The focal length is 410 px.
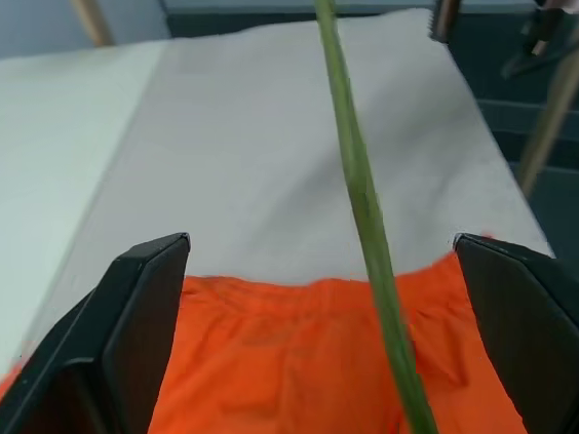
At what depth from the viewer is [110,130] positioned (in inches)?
18.73

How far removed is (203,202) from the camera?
37.0cm

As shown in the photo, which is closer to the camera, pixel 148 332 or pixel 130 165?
pixel 148 332

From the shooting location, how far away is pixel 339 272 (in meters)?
0.302

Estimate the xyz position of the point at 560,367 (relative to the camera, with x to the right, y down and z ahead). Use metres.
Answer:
(0.045, 0.025, 0.066)

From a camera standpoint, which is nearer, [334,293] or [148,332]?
[148,332]

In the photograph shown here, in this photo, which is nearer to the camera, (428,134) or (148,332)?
(148,332)

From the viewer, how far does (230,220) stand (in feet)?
1.150

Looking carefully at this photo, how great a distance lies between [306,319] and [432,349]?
0.076 meters

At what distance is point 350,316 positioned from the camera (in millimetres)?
254

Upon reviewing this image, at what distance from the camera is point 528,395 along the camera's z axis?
0.075 metres

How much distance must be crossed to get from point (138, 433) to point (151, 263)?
31 mm

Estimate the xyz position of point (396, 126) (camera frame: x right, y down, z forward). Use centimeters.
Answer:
(10.8, -9.1, 41.4)

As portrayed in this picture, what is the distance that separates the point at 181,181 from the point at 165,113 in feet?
0.440

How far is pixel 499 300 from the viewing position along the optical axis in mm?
87

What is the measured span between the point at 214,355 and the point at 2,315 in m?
0.198

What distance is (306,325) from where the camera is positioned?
0.248 m

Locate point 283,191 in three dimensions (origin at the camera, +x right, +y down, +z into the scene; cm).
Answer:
(-0.6, -2.3, 36.7)

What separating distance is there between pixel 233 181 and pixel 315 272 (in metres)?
0.133

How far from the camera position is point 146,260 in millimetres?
80

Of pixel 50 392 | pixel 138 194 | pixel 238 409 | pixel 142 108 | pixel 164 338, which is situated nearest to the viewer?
pixel 50 392

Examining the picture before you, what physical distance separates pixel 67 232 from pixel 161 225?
9.3 cm

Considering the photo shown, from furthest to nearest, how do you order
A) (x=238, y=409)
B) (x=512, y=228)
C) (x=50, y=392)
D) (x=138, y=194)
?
1. (x=138, y=194)
2. (x=512, y=228)
3. (x=238, y=409)
4. (x=50, y=392)
